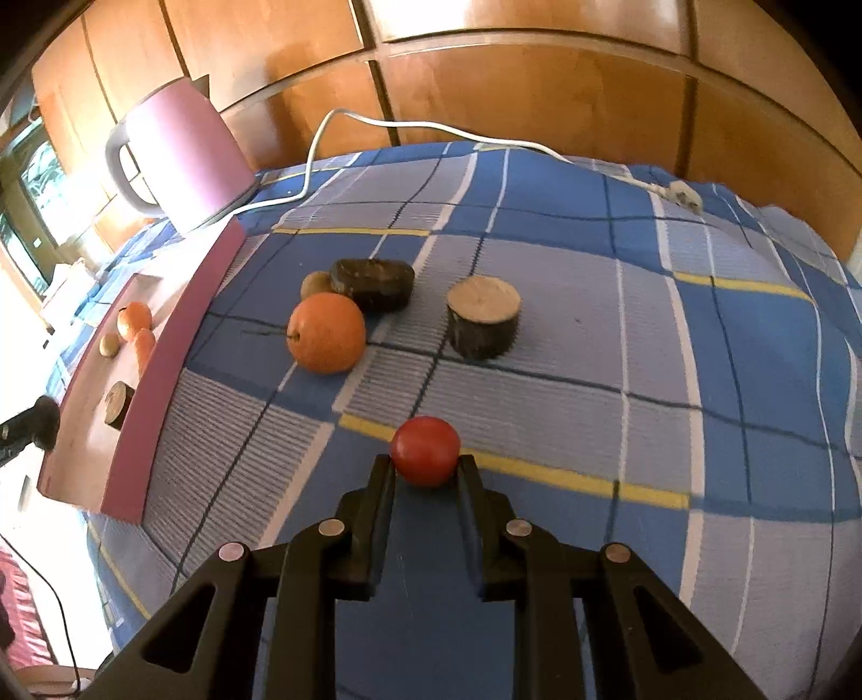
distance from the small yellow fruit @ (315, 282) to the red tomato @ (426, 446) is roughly 12 cm
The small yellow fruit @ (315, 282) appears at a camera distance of 18 cm.
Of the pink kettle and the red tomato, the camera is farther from the pink kettle.
